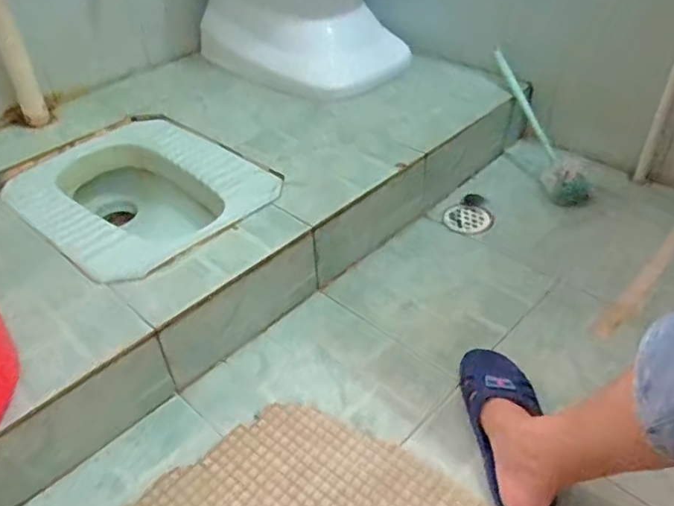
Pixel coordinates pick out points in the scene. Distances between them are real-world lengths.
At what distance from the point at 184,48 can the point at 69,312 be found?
83.9 cm

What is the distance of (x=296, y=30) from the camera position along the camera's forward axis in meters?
1.35

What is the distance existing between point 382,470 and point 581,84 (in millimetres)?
1028

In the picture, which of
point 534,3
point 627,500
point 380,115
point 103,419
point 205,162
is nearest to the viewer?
point 627,500

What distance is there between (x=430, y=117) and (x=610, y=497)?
89.2 cm

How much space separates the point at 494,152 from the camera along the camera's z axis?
129.4 cm

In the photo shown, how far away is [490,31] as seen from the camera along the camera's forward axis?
1328 millimetres

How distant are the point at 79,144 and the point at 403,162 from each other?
65.3 centimetres

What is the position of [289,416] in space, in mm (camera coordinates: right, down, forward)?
(-67, 230, 798)

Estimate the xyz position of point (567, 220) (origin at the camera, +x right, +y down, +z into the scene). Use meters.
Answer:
(0.474, -0.067, 1.182)

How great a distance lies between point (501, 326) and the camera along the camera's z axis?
926 millimetres

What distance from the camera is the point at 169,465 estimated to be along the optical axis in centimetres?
76.0

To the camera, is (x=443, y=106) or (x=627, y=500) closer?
(x=627, y=500)

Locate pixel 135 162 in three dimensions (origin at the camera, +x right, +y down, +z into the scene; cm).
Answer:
(-40.6, -18.3, 114.5)

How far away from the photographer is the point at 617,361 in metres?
0.88

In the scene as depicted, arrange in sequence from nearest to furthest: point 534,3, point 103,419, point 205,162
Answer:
point 103,419
point 205,162
point 534,3

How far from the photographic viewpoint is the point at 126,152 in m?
1.14

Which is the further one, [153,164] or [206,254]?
[153,164]

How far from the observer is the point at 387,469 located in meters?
0.73

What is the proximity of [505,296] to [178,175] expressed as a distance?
64.8cm

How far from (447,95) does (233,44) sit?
21.10 inches

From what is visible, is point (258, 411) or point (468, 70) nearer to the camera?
point (258, 411)

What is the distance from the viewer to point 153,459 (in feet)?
2.51
